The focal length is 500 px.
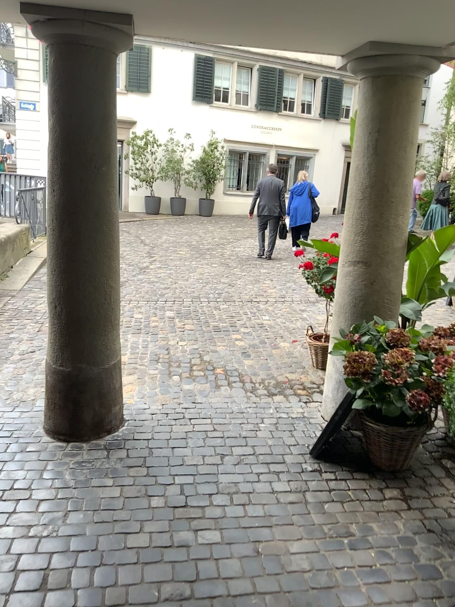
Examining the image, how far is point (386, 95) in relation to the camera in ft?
8.93

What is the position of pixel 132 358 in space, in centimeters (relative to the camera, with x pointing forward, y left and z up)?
(416, 78, -51)

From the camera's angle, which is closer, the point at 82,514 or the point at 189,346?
the point at 82,514

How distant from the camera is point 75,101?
248 centimetres

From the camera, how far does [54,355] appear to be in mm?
2779

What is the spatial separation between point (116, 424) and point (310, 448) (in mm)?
1115

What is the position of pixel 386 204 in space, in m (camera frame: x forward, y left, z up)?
(2.81, -0.89, 0.52)

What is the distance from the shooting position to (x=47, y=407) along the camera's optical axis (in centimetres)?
285

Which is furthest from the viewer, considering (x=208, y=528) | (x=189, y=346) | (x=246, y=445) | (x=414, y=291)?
(x=189, y=346)

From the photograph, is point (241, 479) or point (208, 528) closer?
point (208, 528)

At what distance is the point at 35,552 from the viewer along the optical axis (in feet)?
6.38

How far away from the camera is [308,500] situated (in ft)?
7.75

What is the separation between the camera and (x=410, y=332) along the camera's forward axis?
281 centimetres

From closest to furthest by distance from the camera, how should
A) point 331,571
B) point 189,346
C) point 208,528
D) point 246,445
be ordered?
point 331,571 < point 208,528 < point 246,445 < point 189,346

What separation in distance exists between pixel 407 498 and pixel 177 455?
3.84 ft

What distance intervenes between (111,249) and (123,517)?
132 centimetres

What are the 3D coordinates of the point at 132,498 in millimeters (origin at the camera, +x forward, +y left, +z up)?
(2311, 431, -923)

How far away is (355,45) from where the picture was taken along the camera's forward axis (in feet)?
8.55

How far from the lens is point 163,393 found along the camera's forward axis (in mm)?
3500

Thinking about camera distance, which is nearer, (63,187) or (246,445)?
(63,187)

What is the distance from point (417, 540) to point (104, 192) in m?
2.18

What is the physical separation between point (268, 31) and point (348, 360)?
66.7 inches

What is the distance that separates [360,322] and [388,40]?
150cm
